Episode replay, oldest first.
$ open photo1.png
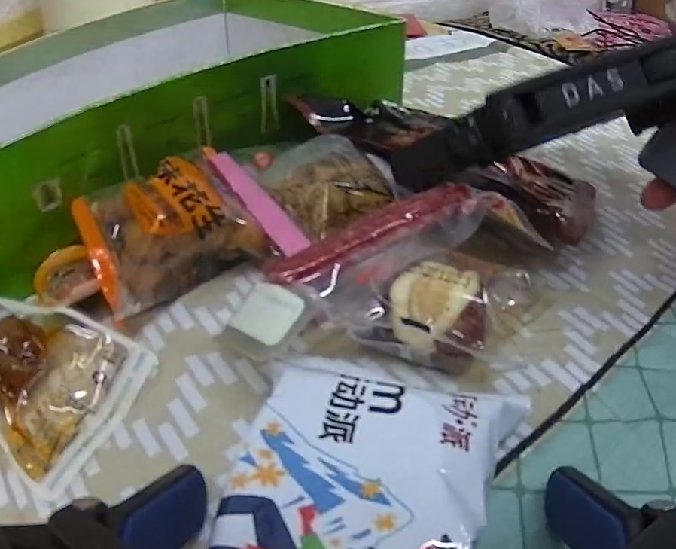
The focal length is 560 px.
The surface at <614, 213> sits 26.4 centimeters from the camera.
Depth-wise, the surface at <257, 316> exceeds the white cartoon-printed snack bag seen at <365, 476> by 4.5 centimeters.
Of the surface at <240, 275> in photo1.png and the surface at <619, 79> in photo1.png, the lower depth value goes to the surface at <619, 79> in photo1.png.
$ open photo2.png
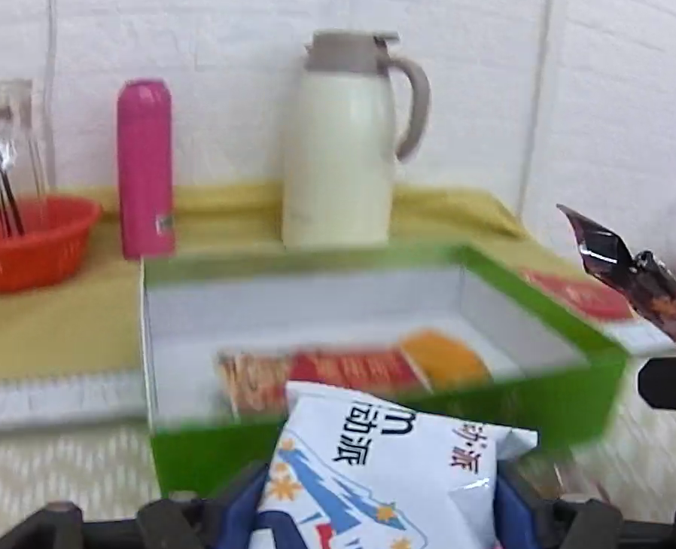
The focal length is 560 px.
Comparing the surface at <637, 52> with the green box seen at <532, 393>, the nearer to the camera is the green box seen at <532, 393>.
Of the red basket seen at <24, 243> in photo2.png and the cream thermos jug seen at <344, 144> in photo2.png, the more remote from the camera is the cream thermos jug.
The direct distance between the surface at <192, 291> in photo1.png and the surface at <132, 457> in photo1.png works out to 7.8 centimeters.
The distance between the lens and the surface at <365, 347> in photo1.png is 18.6 centimeters.
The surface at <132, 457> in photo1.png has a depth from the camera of 16.0 centimeters.
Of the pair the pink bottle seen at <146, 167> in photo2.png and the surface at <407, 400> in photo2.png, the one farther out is the pink bottle seen at <146, 167> in photo2.png.
